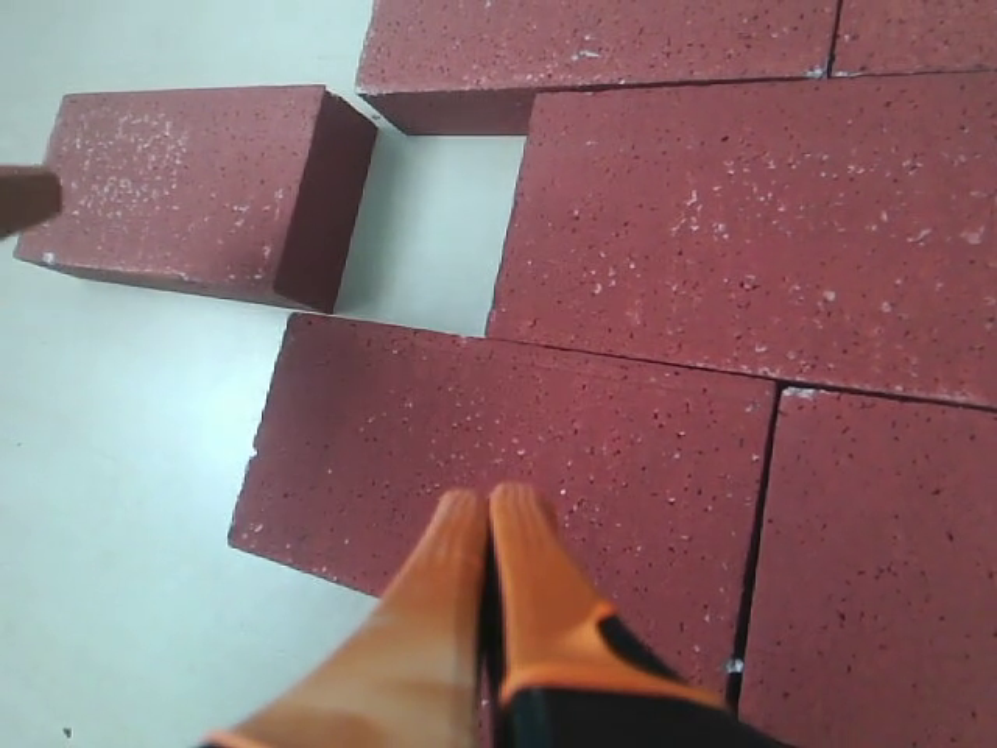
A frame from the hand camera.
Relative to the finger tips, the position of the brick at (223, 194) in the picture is higher.
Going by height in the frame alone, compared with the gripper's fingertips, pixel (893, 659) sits lower.
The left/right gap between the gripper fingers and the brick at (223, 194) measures 15 cm to the left.
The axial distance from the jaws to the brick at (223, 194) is 35 cm.
